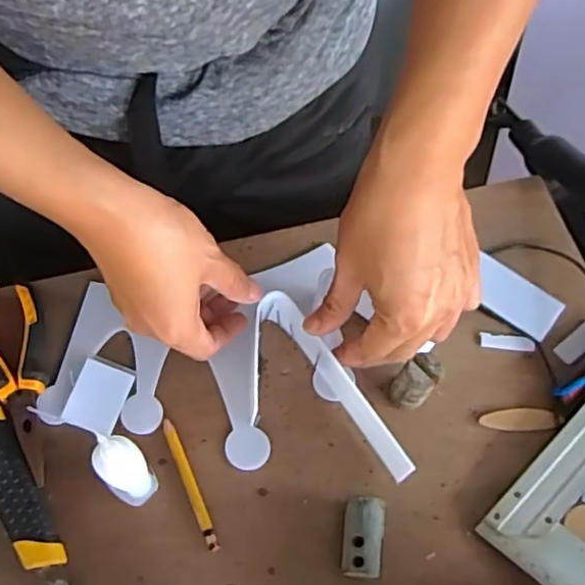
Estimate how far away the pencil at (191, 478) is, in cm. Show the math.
Edges: (165, 418), (216, 550)
True size parallel to the image plane ≈ 9.9 cm
Size in pixels = √((216 - 165)² + (550 - 418)²) = 142 px
Focal length ≈ 630 px
Depth = focal length · true size / size in pixels = 630 · 9.9 / 142 = 43.9 cm
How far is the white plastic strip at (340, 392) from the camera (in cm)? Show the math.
Edges: (264, 297), (413, 472)
True size parallel to the image plane ≈ 16.0 cm
Size in pixels = √((413 - 264)² + (472 - 297)²) = 230 px
Depth = focal length · true size / size in pixels = 630 · 16.0 / 230 = 43.8 cm
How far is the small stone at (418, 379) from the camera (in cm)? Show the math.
Edges: (435, 357), (395, 406)
True size parallel to the image plane ≈ 4.4 cm
Size in pixels = √((435 - 395)² + (406 - 357)²) = 63 px
Depth = focal length · true size / size in pixels = 630 · 4.4 / 63 = 44.0 cm
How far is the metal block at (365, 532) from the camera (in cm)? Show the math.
Edges: (365, 496), (360, 578)
True size parallel to the image plane ≈ 5.4 cm
Size in pixels = √((365 - 360)² + (578 - 496)²) = 82 px
Depth = focal length · true size / size in pixels = 630 · 5.4 / 82 = 41.5 cm
